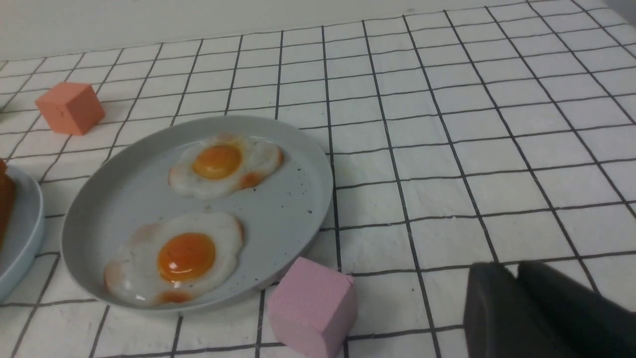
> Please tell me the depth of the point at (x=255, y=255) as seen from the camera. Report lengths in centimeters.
Close to 29.1 cm.
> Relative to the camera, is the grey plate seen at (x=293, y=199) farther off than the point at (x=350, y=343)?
Yes
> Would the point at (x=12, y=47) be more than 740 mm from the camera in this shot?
No
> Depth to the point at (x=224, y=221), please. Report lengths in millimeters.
Roughly 304 mm.
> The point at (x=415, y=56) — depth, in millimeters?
I'd estimate 458 mm.
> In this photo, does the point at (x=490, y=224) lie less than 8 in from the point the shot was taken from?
No
